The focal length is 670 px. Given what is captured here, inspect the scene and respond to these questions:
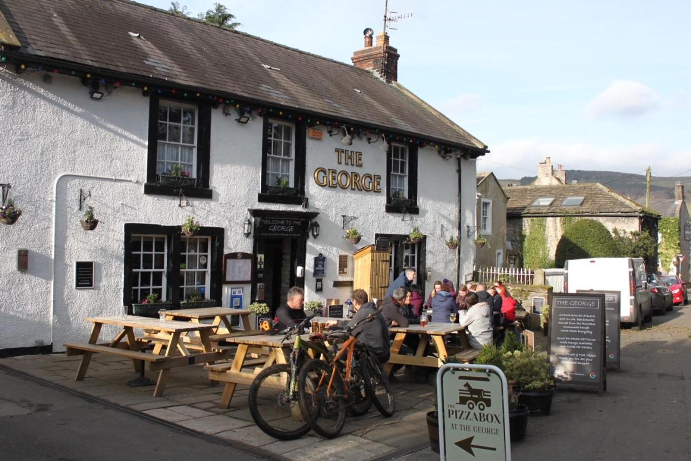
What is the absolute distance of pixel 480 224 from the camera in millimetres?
26156

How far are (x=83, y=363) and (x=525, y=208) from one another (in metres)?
28.5

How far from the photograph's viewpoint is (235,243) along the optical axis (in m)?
14.3

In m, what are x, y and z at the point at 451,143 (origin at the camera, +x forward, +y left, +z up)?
(19.73, -3.11, 2.56)

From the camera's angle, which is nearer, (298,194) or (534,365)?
(534,365)

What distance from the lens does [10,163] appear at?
11203 millimetres

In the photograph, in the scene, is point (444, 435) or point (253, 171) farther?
point (253, 171)

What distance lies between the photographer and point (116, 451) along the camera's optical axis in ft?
21.4

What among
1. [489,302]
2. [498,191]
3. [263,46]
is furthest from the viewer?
[498,191]

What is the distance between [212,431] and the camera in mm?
7336

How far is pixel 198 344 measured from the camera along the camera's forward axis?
10.9 meters

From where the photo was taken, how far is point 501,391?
205 inches

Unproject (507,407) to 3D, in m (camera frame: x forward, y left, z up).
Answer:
(5.10, -1.23, -1.34)

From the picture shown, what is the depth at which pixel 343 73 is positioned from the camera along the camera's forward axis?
2070cm

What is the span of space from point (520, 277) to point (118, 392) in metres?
15.7

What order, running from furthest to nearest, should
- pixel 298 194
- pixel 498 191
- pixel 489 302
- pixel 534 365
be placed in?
pixel 498 191 > pixel 298 194 > pixel 489 302 > pixel 534 365

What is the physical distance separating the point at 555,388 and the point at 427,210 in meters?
10.9

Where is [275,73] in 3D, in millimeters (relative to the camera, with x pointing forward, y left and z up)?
(16906, 1772, 3944)

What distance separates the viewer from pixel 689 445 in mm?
7398

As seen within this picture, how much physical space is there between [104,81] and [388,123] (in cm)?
801

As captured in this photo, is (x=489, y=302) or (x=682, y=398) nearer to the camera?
(x=682, y=398)

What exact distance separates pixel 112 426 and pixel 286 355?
214 centimetres

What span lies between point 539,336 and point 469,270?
3.75 m
